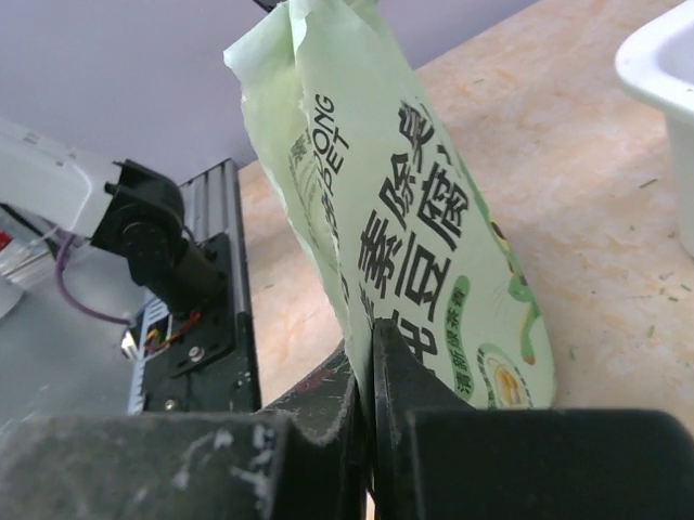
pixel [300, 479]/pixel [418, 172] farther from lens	pixel [418, 172]
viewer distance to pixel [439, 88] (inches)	24.3
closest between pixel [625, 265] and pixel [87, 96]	pixel [625, 265]
